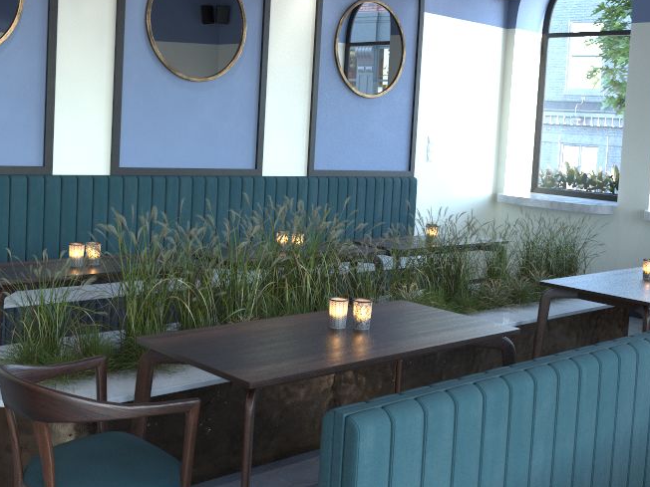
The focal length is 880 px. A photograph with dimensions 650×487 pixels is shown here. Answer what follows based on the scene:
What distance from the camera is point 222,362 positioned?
9.99 ft

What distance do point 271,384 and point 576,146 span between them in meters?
6.61

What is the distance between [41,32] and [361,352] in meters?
3.57

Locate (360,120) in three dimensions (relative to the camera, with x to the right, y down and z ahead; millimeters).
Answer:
(309, -1079, 7664)

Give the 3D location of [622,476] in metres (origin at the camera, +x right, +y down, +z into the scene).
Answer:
(0.92, 0.72, 2.73)

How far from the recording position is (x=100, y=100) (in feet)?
19.8

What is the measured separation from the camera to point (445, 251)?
550cm

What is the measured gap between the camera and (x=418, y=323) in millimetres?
3792

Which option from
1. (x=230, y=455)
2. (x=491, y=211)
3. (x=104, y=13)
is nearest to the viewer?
(x=230, y=455)

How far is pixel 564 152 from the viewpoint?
29.6ft

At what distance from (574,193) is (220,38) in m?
4.21

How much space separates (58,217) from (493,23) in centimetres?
491

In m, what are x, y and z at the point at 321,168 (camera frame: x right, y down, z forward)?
(-0.03, -0.63, 7.44)

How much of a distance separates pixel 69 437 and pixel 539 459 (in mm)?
1909

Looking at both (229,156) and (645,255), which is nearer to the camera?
(229,156)

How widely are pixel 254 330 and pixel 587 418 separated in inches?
56.4

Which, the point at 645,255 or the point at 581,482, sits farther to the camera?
the point at 645,255

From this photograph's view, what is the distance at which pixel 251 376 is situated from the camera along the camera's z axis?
114 inches

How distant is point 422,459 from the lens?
6.81 ft

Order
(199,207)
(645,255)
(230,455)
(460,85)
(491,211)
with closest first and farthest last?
(230,455) < (199,207) < (645,255) < (460,85) < (491,211)

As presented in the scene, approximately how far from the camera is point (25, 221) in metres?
5.72

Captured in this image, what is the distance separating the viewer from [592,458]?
2.60m

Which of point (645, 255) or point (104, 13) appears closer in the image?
point (104, 13)
